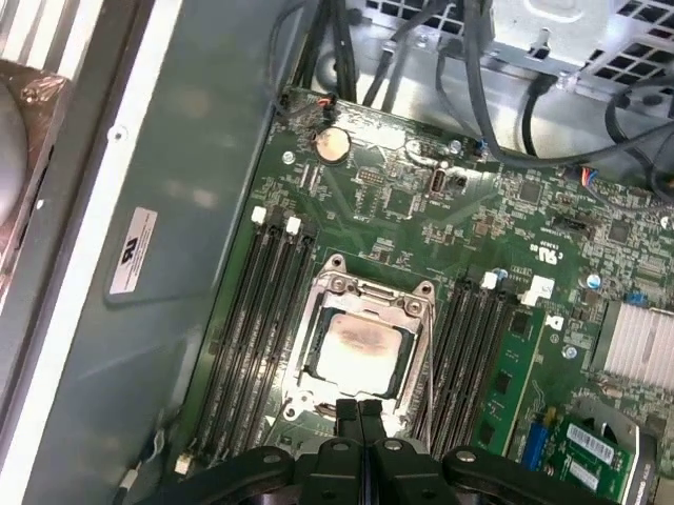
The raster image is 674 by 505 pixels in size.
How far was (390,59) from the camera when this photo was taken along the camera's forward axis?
0.270 metres

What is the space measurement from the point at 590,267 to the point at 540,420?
3.76 inches

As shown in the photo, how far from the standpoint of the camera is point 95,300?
127mm

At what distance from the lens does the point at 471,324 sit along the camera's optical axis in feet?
0.803

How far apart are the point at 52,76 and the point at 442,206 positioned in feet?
0.884

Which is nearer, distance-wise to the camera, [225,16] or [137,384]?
[225,16]

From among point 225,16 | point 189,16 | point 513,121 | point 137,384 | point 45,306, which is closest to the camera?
point 45,306

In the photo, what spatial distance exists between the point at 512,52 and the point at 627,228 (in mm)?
143

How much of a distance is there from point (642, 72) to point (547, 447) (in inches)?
8.81

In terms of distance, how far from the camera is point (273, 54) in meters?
0.215

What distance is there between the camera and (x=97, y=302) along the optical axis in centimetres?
12.9

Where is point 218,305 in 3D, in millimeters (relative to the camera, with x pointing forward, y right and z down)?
(250, -69, 29)

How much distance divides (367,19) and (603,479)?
0.942 ft

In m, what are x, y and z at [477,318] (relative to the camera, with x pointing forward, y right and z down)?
(0.247, 0.085, 0.036)

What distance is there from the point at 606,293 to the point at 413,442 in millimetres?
196

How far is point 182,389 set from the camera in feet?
0.809

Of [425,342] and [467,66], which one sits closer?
[467,66]

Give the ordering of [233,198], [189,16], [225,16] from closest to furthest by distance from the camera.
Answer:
1. [189,16]
2. [225,16]
3. [233,198]

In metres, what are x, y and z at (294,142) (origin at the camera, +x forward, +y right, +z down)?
(0.254, -0.024, -0.070)

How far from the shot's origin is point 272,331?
0.249 meters

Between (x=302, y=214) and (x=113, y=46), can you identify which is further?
(x=302, y=214)

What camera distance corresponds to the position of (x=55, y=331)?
0.336 feet

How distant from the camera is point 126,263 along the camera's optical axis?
140mm
